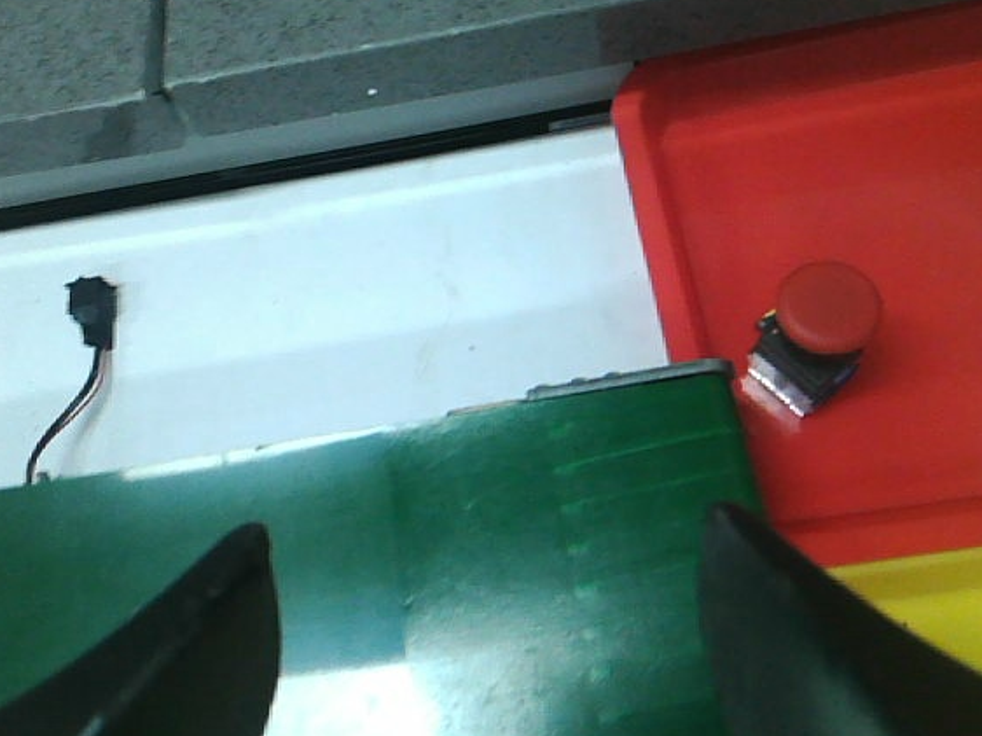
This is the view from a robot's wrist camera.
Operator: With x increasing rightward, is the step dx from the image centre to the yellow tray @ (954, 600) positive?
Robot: Yes.
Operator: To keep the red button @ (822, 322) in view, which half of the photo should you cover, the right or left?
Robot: Left.
